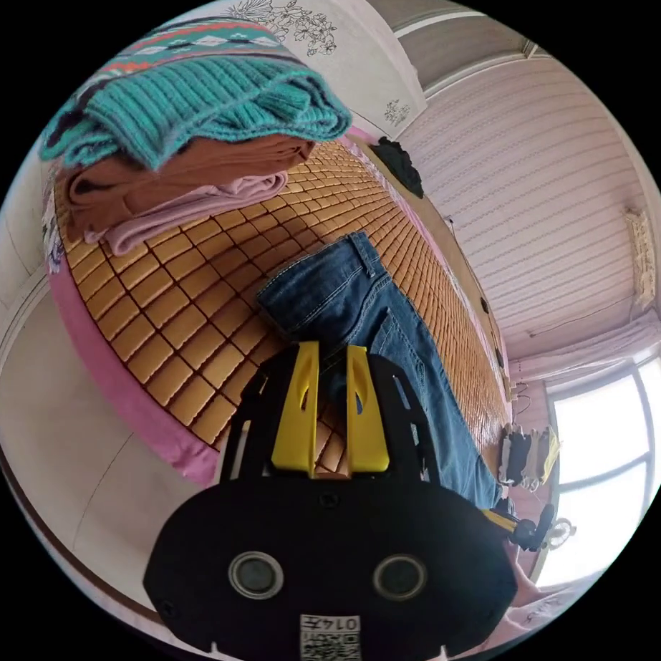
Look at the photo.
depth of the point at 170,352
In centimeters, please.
About 11.1 cm

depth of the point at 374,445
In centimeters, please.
About 6.4 cm

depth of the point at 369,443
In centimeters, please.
About 6.5 cm

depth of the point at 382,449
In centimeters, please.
About 6.2 cm

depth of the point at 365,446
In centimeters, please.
About 6.4 cm

